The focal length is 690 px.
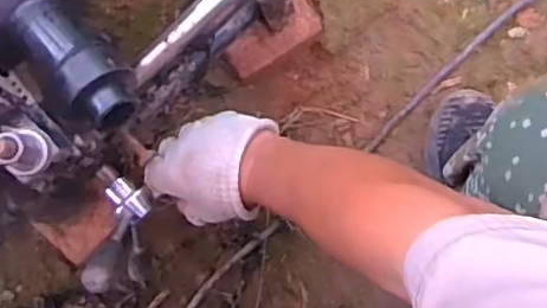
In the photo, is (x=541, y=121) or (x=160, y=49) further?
(x=160, y=49)

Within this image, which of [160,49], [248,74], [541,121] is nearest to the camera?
[541,121]

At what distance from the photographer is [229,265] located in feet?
2.747

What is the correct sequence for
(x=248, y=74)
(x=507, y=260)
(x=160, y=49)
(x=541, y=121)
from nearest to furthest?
(x=507, y=260) → (x=541, y=121) → (x=160, y=49) → (x=248, y=74)

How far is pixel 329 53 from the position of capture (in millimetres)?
862

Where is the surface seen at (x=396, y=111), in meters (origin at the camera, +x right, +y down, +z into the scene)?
(0.155, -0.053, 0.864)

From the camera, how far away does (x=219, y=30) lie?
0.736 metres

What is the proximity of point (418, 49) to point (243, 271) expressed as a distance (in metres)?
0.352

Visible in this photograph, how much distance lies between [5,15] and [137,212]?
0.209m

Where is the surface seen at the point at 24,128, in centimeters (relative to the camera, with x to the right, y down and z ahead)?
(-18.3, -1.9, 52.5)

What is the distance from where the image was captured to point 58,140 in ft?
1.789

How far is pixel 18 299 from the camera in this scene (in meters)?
0.827

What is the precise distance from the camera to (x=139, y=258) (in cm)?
73.1

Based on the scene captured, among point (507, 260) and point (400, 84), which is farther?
point (400, 84)

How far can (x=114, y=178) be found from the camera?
679mm

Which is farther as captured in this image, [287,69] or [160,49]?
[287,69]

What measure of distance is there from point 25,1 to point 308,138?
403 millimetres

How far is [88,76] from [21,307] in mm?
412

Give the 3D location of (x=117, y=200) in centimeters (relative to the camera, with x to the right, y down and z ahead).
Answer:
(-14.5, 4.4, 65.6)

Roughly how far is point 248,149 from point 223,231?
234 mm

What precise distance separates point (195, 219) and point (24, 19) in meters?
0.234

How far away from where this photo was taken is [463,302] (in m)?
0.337

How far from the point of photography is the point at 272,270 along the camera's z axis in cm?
85.4
